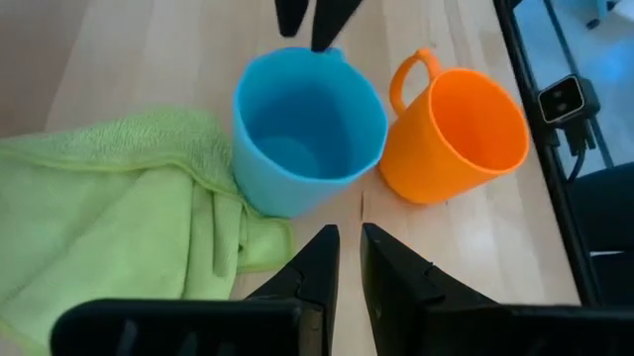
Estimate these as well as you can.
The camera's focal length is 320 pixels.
Operator: Which of the small orange handled mug at pixel (459, 132) or the light blue mug at pixel (311, 119) would a right-to-left scan of the image pass over first?
Robot: the small orange handled mug
Operator: If a crop box centered on the light blue mug at pixel (311, 119) were slid until it was centered on the small orange handled mug at pixel (459, 132), would it slide right or left?
Robot: right
Operator: If the two vertical halves of the frame changed places, would the part of the green cloth at pixel (131, 223) be found to the left of the centre line?
Robot: no
Operator: Is a small leftward camera yaw a good way to centre the green cloth at pixel (131, 223)?
Robot: yes
